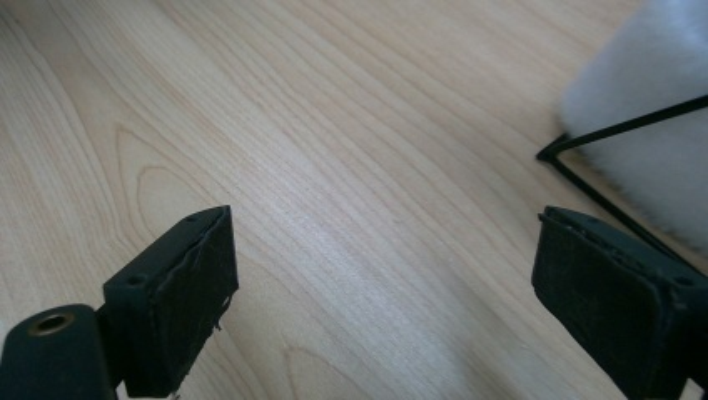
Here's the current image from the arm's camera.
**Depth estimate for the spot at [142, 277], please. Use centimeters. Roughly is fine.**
6 centimeters.

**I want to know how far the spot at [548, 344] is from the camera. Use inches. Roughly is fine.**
5 inches.

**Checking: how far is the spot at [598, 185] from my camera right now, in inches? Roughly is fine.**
6 inches.

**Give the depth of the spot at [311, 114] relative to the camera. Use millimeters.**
171 millimeters.

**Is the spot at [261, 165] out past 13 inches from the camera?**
No.

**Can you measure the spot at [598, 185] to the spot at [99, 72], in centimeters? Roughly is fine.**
24 centimeters.

